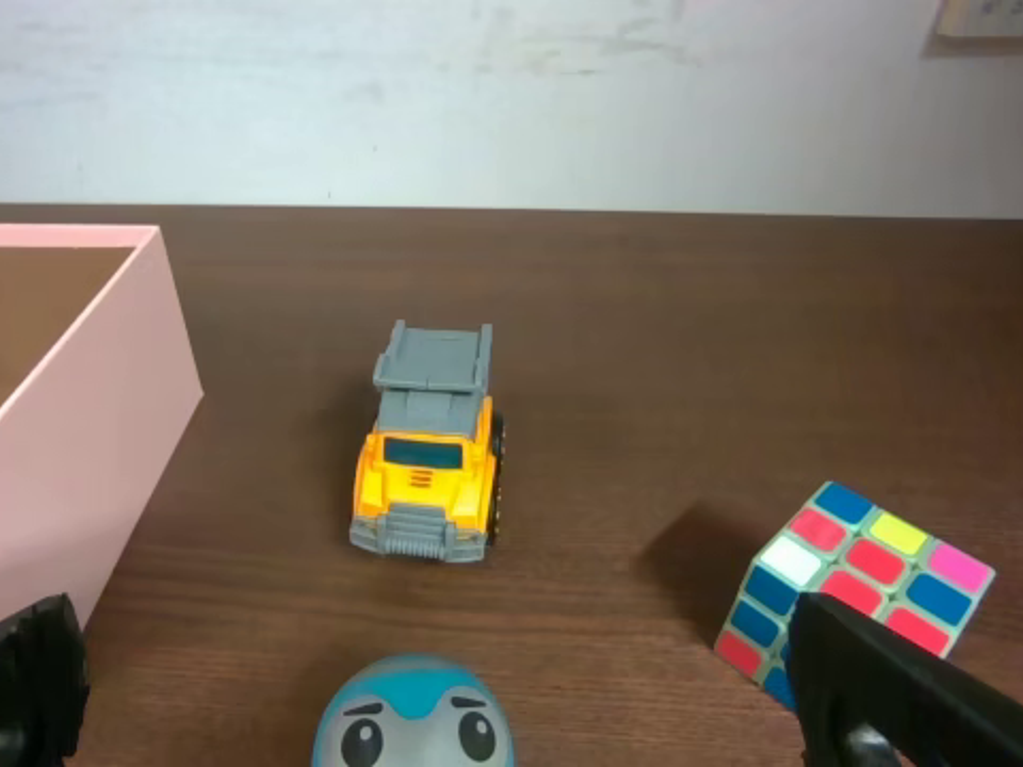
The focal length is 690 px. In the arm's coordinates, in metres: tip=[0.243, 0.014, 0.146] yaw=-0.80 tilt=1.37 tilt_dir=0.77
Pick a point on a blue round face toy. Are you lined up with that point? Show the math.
Blue round face toy: at (414, 719)
Where the gripper would land if lowered straight down: below the image
Gap right in the image ≈ -0.002 m
Gap up in the image ≈ 0.040 m
Image right, in the arm's axes = (cos(yaw), sin(yaw)) = (cos(-0.80), sin(-0.80)) = (0.697, -0.717)
Image up, in the arm's axes = (-sin(yaw), cos(yaw)) = (0.717, 0.697)
Move = gap right · image right + gap up · image up = -0.002 · (0.697, -0.717) + 0.040 · (0.717, 0.697) = (0.027, 0.029) m
New position = tip + move = (0.243, 0.014) + (0.027, 0.029) = (0.270, 0.043) m
Distance to move = √(0.027² + 0.029²) = 0.040 m
Lined up (within 0.02 m)? 0.040 ≥ 0.02, so no
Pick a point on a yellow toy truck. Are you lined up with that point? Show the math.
Yellow toy truck: at (429, 459)
Where the gripper would land if lowered straight down: below the image
Gap right in the image ≈ 0.002 m
Gap up in the image ≈ 0.149 m
Image right, in the arm's axes = (cos(yaw), sin(yaw)) = (cos(-0.80), sin(-0.80)) = (0.697, -0.717)
Image up, in the arm's axes = (-sin(yaw), cos(yaw)) = (0.717, 0.697)
Move = gap right · image right + gap up · image up = 0.002 · (0.697, -0.717) + 0.149 · (0.717, 0.697) = (0.108, 0.102) m
New position = tip + move = (0.243, 0.014) + (0.108, 0.102) = (0.351, 0.116) m
Distance to move = √(0.108² + 0.102²) = 0.149 m
Lined up (within 0.02 m)? 0.149 ≥ 0.02, so no
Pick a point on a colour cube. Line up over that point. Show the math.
Colour cube: at (862, 586)
Where the gripper would land if lowered straight down: below the image
Gap right in the image ≈ 0.140 m
Gap up in the image ≈ 0.083 m
Image right, in the arm's axes = (cos(yaw), sin(yaw)) = (cos(-0.80), sin(-0.80)) = (0.697, -0.717)
Image up, in the arm's axes = (-sin(yaw), cos(yaw)) = (0.717, 0.697)
Move = gap right · image right + gap up · image up = 0.140 · (0.697, -0.717) + 0.083 · (0.717, 0.697) = (0.157, -0.043) m
New position = tip + move = (0.243, 0.014) + (0.157, -0.043) = (0.400, -0.029) m
Distance to move = √(0.157² + (-0.043)²) = 0.163 m
Already lined up (within 0.02 m)? 0.163 ≥ 0.02, so no
